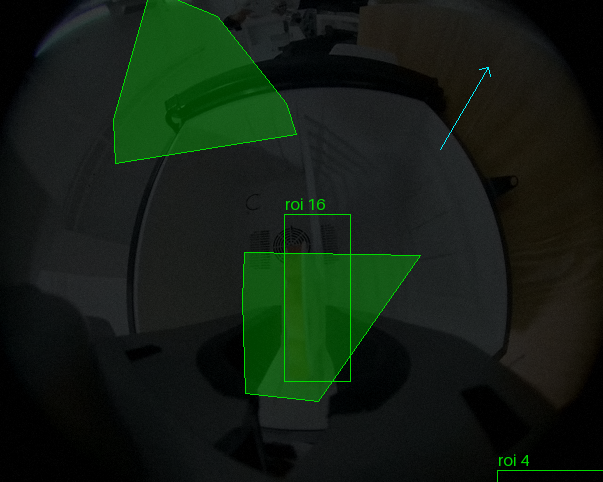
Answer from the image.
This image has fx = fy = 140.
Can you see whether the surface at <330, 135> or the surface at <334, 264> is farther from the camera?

the surface at <334, 264>

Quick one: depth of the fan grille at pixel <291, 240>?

0.292 metres

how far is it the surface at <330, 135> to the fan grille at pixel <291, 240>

0.213 metres

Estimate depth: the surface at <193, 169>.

0.186 metres

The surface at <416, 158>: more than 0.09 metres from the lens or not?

yes

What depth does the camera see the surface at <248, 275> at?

0.292 metres

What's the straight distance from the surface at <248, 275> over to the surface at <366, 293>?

0.250 metres

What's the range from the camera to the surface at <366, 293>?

0.262 metres

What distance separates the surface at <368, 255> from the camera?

0.274 metres

